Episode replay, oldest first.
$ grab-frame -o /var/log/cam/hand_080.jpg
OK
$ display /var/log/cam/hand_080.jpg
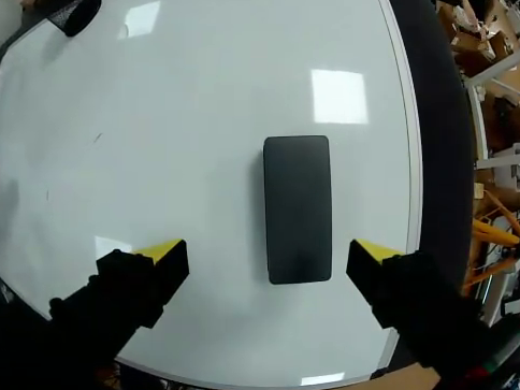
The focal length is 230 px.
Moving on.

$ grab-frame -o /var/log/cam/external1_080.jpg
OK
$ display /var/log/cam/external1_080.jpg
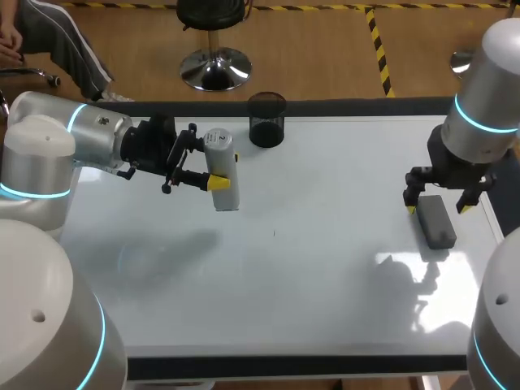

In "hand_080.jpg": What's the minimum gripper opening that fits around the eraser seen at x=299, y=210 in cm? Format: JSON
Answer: {"value_cm": 4.6}
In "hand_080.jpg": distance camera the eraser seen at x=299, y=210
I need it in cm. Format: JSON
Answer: {"value_cm": 15.3}
